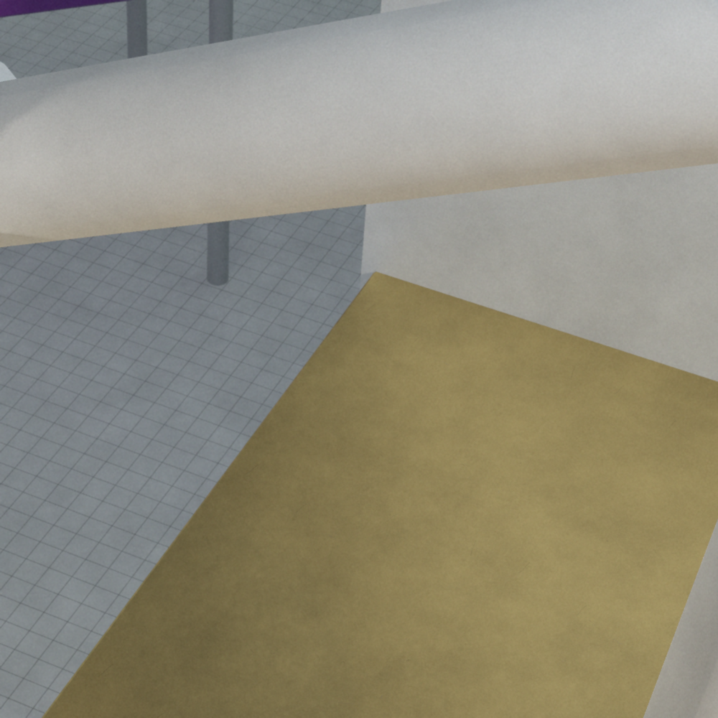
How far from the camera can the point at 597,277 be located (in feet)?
4.413

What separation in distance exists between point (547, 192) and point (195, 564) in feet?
1.189

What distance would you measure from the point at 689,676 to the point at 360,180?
8.78 inches

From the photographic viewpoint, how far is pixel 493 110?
0.581 metres

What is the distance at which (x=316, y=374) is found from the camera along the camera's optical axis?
4.379ft

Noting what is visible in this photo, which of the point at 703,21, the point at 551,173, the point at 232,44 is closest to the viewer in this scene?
the point at 703,21

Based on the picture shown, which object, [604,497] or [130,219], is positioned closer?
[130,219]

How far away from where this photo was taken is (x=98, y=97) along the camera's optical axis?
2.190 feet

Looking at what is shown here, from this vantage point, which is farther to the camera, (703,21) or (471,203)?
(471,203)

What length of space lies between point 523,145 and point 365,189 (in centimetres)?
6.4

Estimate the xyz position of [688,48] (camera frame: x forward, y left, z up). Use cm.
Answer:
(54.5, -9.4, 8.9)

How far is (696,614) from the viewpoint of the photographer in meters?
0.682

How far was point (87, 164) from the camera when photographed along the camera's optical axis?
2.191 ft

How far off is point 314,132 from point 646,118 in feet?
0.376

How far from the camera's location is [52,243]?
2.478 m

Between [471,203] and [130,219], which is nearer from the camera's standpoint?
[130,219]

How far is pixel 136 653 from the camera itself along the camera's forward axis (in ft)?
3.715

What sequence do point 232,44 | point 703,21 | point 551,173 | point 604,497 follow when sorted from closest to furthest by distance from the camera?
1. point 703,21
2. point 551,173
3. point 232,44
4. point 604,497

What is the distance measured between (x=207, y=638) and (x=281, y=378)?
116.7 centimetres

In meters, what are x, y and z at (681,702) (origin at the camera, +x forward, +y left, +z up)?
(0.701, -0.119, -0.127)

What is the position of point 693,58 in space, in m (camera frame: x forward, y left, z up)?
(0.544, -0.096, 0.086)

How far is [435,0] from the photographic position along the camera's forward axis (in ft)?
4.154

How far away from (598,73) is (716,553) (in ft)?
0.631
